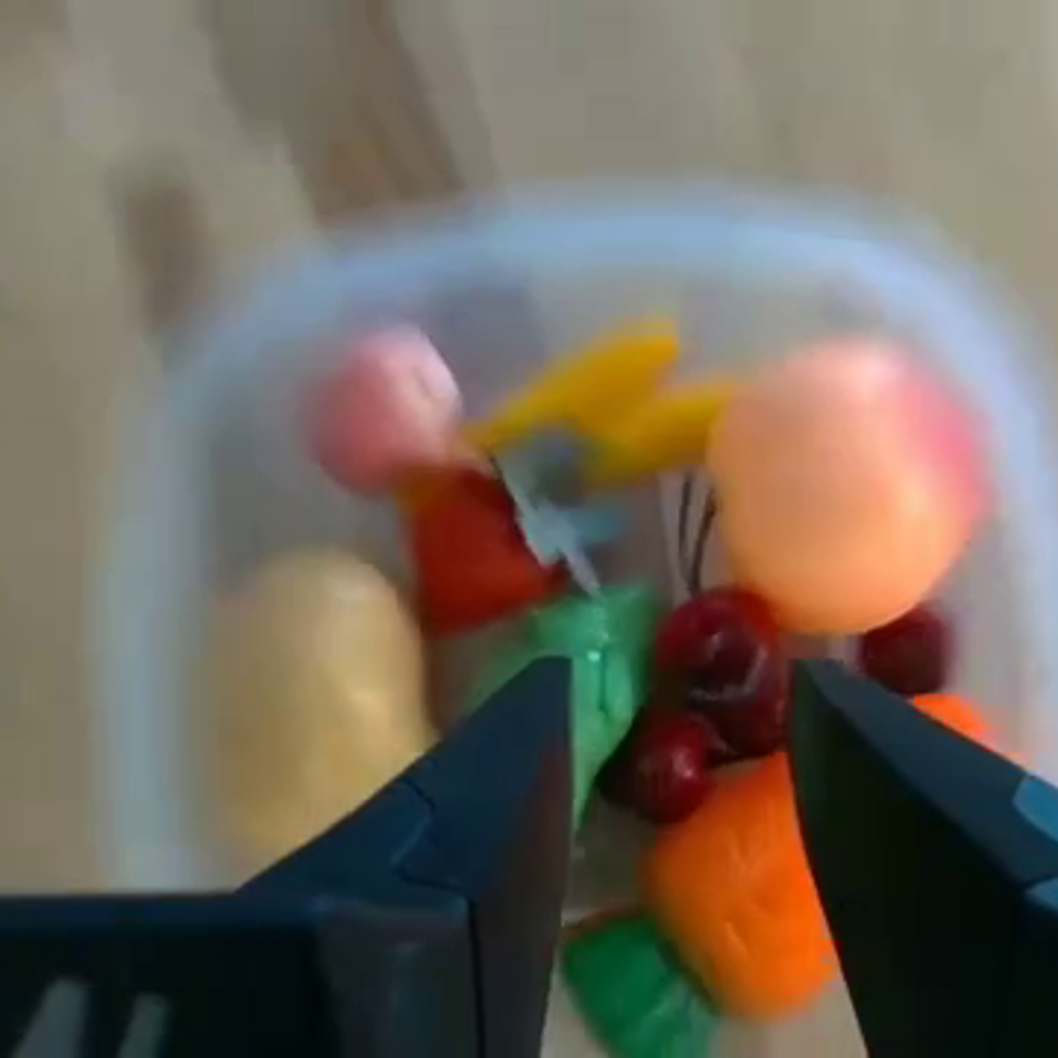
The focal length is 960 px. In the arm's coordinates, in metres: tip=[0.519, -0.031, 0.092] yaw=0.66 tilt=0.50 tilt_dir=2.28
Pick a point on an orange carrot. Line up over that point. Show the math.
Orange carrot: at (733, 894)
Spot straight below the gripper: (657, 684)
Gap right in the picture ≈ 0.012 m
Gap up in the picture ≈ -0.035 m
Picture right, in the arm's axes = (cos(yaw), sin(yaw)) = (cos(0.66), sin(0.66)) = (0.790, 0.613)
Picture up, in the arm's axes = (-sin(yaw), cos(yaw)) = (-0.613, 0.790)
Move = gap right * picture right + gap up * picture up = 0.012 * (0.790, 0.613) + (-0.035) * (-0.613, 0.790) = (0.031, -0.020) m
Target = tip + move = (0.519, -0.031) + (0.031, -0.020) = (0.550, -0.051) m
Distance to move = sqrt(0.031^2 + (-0.020)^2) = 0.037 m
Already lined up (within 0.02 m)? 0.037 >= 0.02, so no
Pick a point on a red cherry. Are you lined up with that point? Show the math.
Red cherry: at (653, 780)
Spot straight below the gripper: (657, 684)
Gap right in the picture ≈ -0.001 m
Gap up in the picture ≈ -0.017 m
Picture right, in the arm's axes = (cos(yaw), sin(yaw)) = (cos(0.66), sin(0.66)) = (0.790, 0.613)
Picture up, in the arm's axes = (-sin(yaw), cos(yaw)) = (-0.613, 0.790)
Move = gap right * picture right + gap up * picture up = -0.001 * (0.790, 0.613) + (-0.017) * (-0.613, 0.790) = (0.010, -0.014) m
Target = tip + move = (0.519, -0.031) + (0.010, -0.014) = (0.529, -0.045) m
Distance to move = sqrt(0.010^2 + (-0.014)^2) = 0.017 m
Lined up (within 0.02 m)? 0.017 < 0.02, so yes
